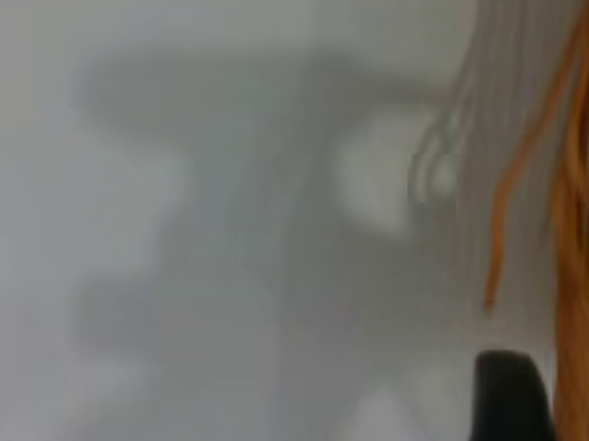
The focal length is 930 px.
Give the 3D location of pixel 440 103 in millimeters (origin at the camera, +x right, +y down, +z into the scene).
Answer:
(52, -42, 328)

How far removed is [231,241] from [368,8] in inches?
3.77

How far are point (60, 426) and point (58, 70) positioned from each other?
0.122 m

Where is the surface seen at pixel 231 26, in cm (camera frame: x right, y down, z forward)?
(-2.2, -6.8, 32.7)

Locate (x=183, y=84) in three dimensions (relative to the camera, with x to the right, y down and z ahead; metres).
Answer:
(-0.038, -0.047, 0.328)

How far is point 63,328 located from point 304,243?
0.087 metres

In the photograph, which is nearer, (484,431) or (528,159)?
(484,431)

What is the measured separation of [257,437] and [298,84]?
0.411ft

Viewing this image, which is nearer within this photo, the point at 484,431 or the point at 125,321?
the point at 484,431

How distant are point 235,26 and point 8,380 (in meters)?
0.145

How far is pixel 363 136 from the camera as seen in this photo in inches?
12.97

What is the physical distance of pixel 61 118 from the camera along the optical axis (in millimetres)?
328

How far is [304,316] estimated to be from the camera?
0.333 meters

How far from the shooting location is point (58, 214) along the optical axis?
0.330 m

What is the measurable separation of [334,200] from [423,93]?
49 mm

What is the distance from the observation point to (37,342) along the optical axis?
13.08 inches

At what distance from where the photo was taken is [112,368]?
333mm

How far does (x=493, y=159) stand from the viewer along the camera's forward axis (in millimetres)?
329

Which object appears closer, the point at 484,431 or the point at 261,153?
the point at 484,431

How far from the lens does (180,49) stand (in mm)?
327

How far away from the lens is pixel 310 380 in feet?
1.098
